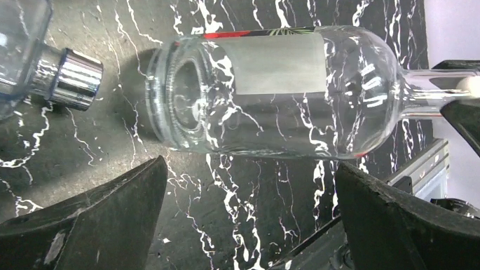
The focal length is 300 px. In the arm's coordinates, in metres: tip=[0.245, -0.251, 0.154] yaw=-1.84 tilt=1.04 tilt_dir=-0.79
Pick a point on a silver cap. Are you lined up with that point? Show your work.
Silver cap: pixel (80, 67)
Where the gripper would land if lowered vertically: (143, 145)
Offset right in the image ≈ -0.057 m
Offset up in the image ≈ 0.053 m
Image right, in the arm's axes = (cos(yaw), sin(yaw)) = (cos(-1.84), sin(-1.84)) = (-0.266, -0.964)
Image up, in the arm's axes = (-sin(yaw), cos(yaw)) = (0.964, -0.266)
Move = offset right × image right + offset up × image up = -0.057 × (-0.266, -0.964) + 0.053 × (0.964, -0.266) = (0.066, 0.041) m
Goal = tip + move = (0.245, -0.251) + (0.066, 0.041) = (0.311, -0.210) m
Distance to move = √(0.066² + 0.041²) = 0.078 m
Lined up (within 0.02 m)? 0.078 ≥ 0.02, so no
